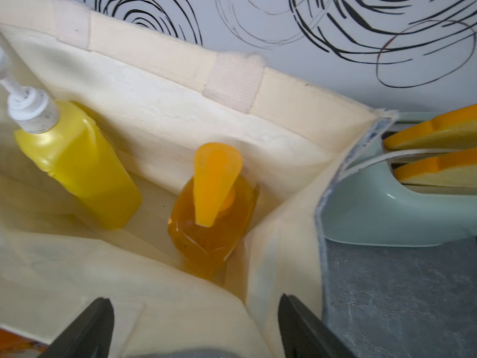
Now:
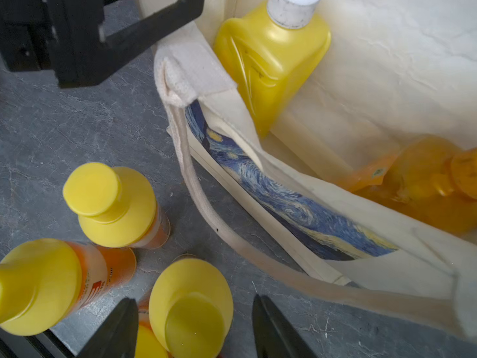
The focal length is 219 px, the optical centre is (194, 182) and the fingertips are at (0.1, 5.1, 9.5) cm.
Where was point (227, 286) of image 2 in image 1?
out of view
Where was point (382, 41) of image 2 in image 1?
[125, 114]
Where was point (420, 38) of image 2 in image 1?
[140, 109]
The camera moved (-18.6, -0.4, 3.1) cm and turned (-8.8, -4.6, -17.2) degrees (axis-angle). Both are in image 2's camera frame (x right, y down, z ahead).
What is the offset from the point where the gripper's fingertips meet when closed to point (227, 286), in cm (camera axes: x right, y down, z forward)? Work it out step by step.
Same point in image 1: out of view, so can't triangulate
Depth by eye ≈ 12.0 cm
Right of the camera ≈ 1.8 cm
Down from the camera ≈ 5.3 cm
Offset = (right, down, depth) − fingertips = (1.8, 5.3, 12.0) − (0.1, 5.1, 9.5) = (1.7, 0.2, 2.5) cm
Would the fingertips close on that exact spot? no
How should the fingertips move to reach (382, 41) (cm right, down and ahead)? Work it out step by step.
Same point in image 1: (125, 114)
Lens distortion: small
Without the rotation = (125, 114) rotated by (8.8, 4.6, 17.2) degrees = (169, 61)
Shift in x = 169 − 382 = -213 px
Pixels from centre = 169 − 194 = -25 px
Depth = (focal length × move right − pixels from centre × move ahead) ÷ shift = (219 × (-18.6) − (-25) × 3.1) ÷ (-213) = (-4073.4 − (-77.5)) ÷ (-213) = -3995.9 ÷ (-213) = 18.8 cm
Right of the camera ≈ 16.3 cm
Down from the camera ≈ -11.4 cm
Offset = (right, down, depth) − fingertips = (16.3, -11.4, 18.8) − (0.1, 5.1, 9.5) = (16.2, -16.5, 9.3) cm
Would the fingertips close on that exact spot? no
